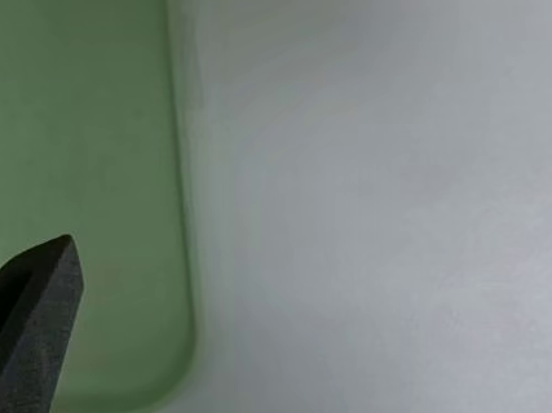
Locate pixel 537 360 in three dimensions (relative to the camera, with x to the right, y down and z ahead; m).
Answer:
(0.097, 0.057, 0.303)

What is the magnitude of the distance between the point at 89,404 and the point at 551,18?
0.716 feet

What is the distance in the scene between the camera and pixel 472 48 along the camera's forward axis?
11.49 inches

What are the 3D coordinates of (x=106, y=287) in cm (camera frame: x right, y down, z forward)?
(-6.2, 3.0, 31.3)

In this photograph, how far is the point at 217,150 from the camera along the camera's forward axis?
304 mm

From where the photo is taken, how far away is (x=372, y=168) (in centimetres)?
30.0

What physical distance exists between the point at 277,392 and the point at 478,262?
0.090 metres

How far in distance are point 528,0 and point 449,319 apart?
11.4 centimetres

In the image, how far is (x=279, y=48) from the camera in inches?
11.74

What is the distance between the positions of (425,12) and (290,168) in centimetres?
7.1

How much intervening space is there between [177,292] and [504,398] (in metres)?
0.129

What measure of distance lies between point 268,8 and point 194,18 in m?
0.026

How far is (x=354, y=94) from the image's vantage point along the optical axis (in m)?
0.297

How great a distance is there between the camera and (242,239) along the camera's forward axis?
308mm

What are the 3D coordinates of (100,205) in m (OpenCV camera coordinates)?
(-0.063, 0.001, 0.309)

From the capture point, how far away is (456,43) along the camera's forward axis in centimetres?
29.2

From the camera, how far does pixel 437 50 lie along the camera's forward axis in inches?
11.54

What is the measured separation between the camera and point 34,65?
30.5cm
